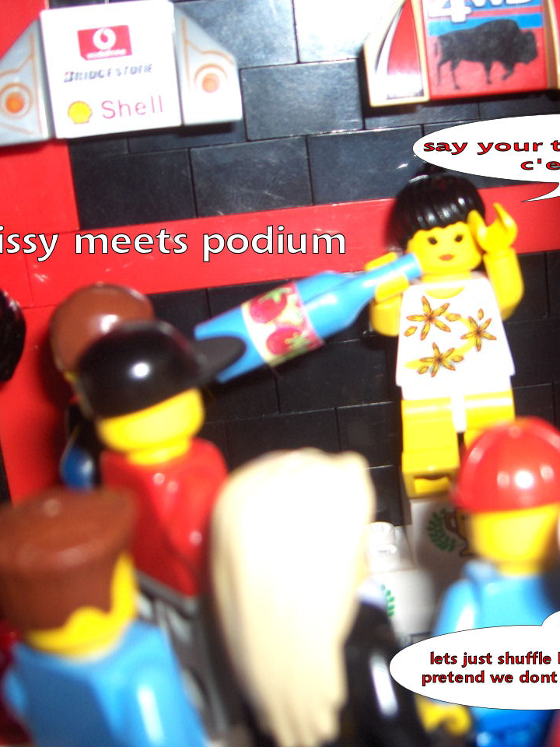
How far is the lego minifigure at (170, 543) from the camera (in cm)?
11.8
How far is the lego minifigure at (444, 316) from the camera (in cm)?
15.0
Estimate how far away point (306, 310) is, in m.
0.14
